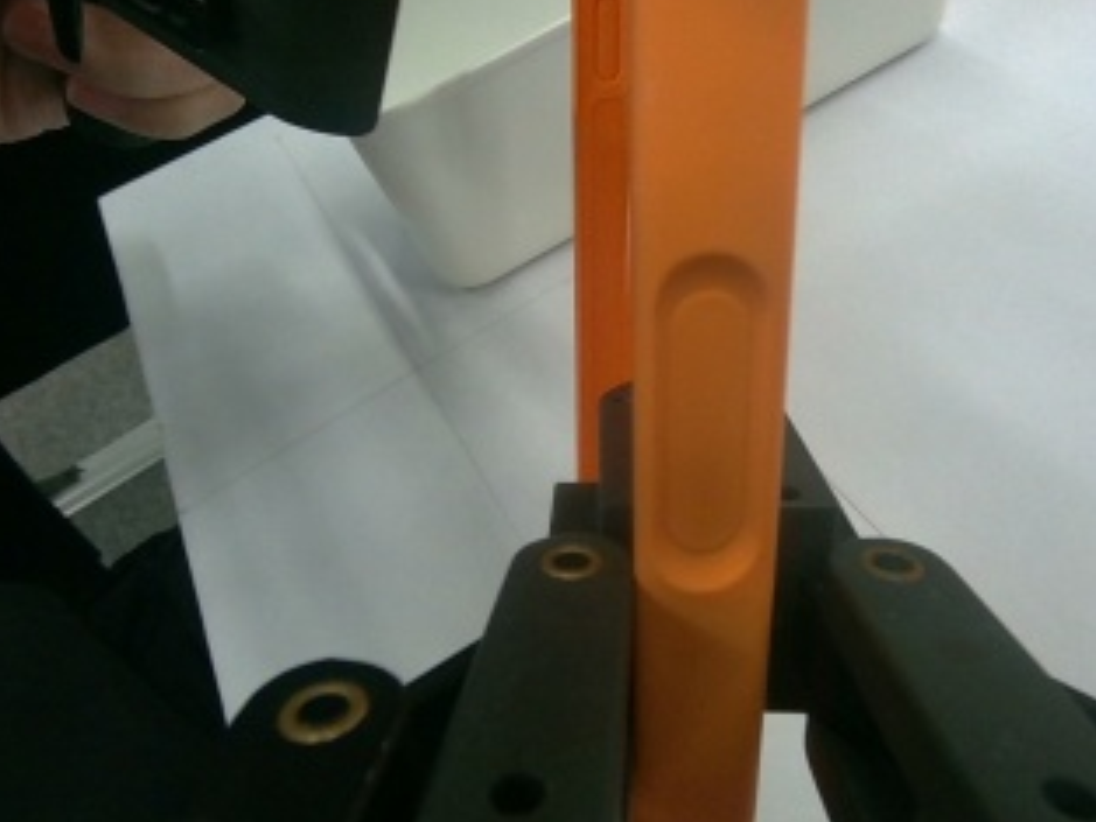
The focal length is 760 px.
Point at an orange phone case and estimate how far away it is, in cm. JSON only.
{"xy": [712, 40], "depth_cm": 5.4}
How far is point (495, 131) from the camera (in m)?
0.273
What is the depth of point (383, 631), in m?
0.246
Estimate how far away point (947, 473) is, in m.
0.234
